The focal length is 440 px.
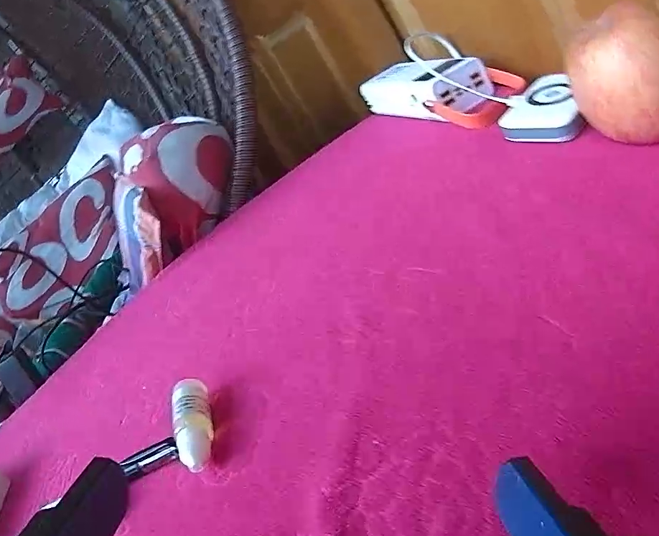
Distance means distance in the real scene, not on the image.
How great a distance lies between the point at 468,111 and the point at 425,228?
5.76 inches

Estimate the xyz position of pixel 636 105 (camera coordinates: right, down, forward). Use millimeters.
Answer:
(164, -93, 185)

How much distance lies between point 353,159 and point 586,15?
25.1 cm

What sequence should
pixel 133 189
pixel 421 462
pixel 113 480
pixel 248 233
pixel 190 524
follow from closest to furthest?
pixel 113 480 → pixel 421 462 → pixel 190 524 → pixel 248 233 → pixel 133 189

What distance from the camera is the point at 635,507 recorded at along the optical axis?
0.092 metres

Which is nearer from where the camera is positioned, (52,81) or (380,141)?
(380,141)

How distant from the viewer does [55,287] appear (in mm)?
738

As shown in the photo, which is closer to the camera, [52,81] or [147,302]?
[147,302]

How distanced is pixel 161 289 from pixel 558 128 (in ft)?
1.226

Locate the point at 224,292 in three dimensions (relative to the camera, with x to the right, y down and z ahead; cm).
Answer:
(-8.1, 1.8, 33.6)

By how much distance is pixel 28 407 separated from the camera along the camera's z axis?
40.0 centimetres

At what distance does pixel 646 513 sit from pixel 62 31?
1.117 m

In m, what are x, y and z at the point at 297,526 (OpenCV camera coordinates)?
(-0.012, 0.098, 0.148)

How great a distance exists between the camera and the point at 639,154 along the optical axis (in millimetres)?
204

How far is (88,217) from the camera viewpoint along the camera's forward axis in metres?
0.777

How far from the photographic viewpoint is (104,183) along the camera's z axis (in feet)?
2.606

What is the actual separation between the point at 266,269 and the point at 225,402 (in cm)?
12.3

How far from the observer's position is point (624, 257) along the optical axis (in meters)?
0.163

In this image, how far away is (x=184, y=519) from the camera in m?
0.177

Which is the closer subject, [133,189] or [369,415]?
[369,415]

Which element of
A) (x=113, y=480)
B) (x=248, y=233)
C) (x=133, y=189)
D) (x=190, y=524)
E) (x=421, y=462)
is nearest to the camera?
(x=113, y=480)

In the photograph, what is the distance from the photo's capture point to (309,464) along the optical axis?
0.170m

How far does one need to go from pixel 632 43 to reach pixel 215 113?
582mm
